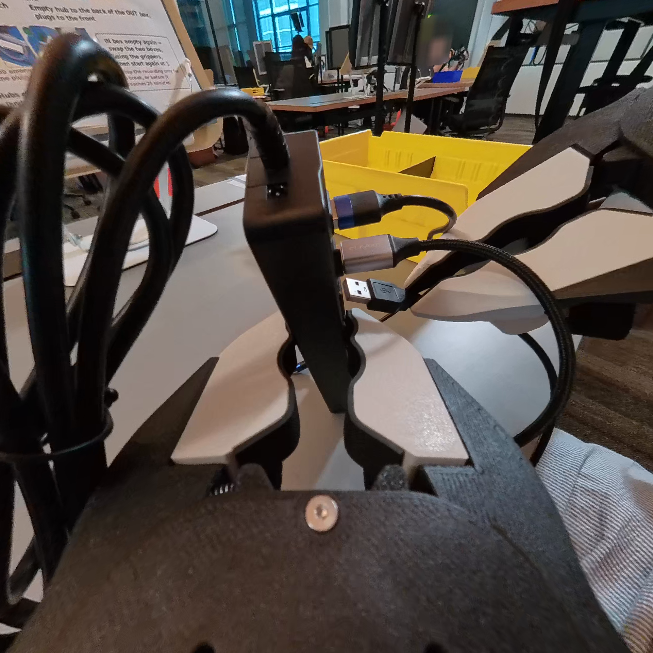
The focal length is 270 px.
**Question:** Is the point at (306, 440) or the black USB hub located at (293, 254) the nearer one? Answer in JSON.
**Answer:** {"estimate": "black USB hub located at (293, 254)"}

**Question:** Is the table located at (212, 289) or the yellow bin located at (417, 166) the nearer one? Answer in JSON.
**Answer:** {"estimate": "table"}

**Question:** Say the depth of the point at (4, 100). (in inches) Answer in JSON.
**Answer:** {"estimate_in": 10.1}

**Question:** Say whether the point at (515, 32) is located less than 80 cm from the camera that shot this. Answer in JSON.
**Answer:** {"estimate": false}

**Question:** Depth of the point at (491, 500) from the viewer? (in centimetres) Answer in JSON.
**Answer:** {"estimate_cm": 5.6}

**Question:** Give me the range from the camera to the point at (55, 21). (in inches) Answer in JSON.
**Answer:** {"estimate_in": 10.8}

